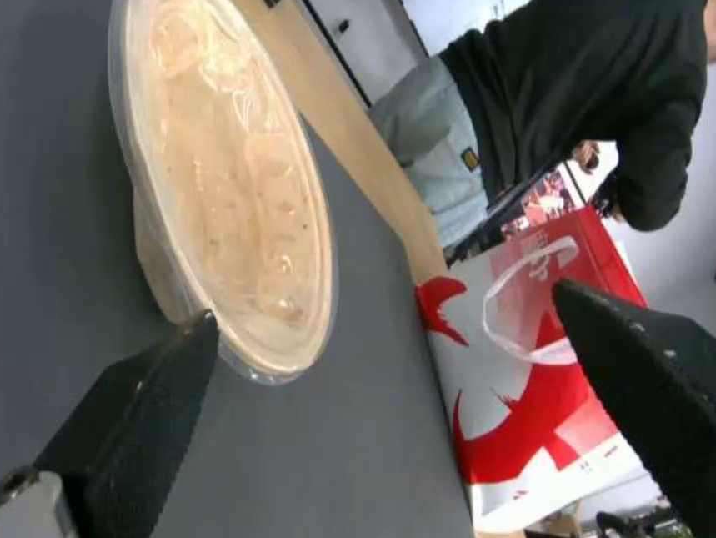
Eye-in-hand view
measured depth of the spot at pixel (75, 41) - 9.1 inches
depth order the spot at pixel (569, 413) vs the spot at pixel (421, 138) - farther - the spot at pixel (421, 138)
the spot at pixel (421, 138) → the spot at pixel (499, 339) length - 26.6 inches
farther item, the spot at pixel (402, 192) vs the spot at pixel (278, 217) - the spot at pixel (402, 192)
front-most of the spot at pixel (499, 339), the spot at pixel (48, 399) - the spot at pixel (48, 399)
